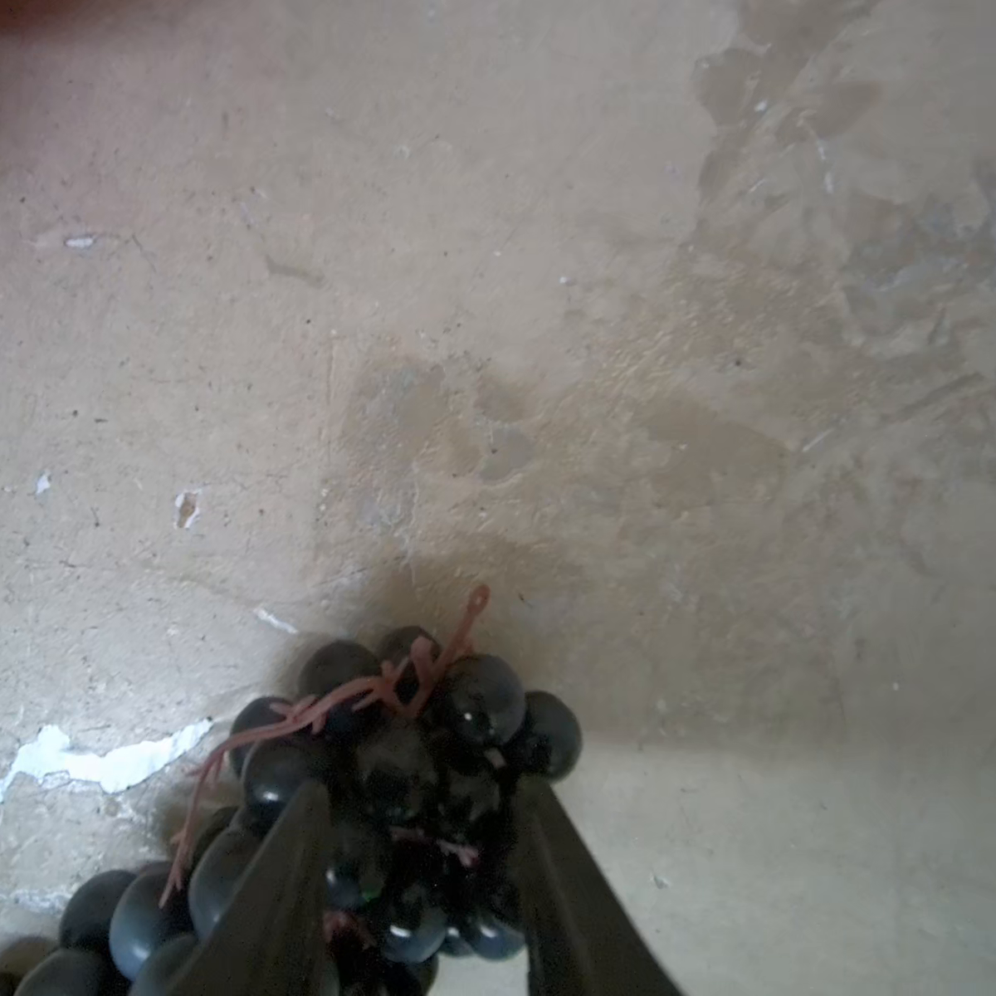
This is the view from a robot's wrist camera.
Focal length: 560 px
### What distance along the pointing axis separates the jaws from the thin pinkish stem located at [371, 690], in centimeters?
Roughly 2.2 cm ahead of the tips.

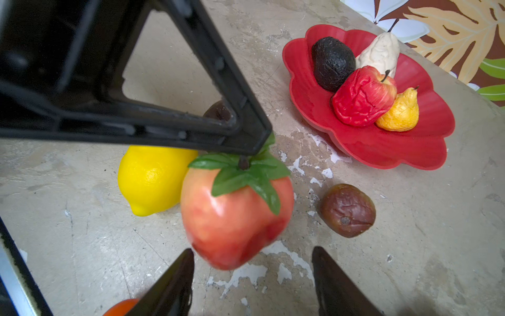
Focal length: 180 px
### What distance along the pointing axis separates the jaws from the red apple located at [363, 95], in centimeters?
Roughly 17.6 cm ahead of the tips.

